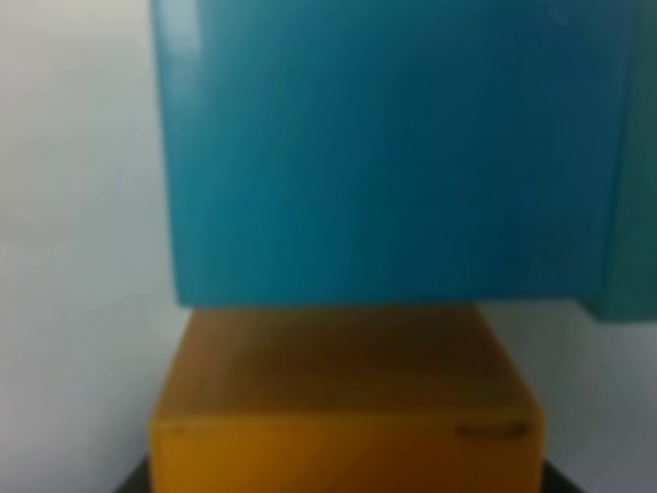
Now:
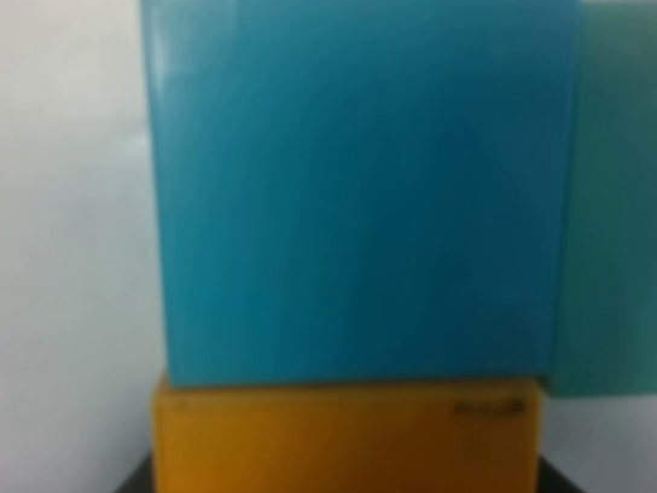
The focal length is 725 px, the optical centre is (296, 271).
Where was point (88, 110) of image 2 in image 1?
out of view
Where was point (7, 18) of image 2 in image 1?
out of view
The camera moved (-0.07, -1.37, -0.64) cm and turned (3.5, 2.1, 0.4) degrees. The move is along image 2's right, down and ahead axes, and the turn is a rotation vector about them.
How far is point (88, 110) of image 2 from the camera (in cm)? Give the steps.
Same point in image 1: out of view, so can't triangulate
Depth ≈ 9.9 cm
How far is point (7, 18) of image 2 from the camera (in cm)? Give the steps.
Same point in image 1: out of view, so can't triangulate
Depth ≈ 9.5 cm
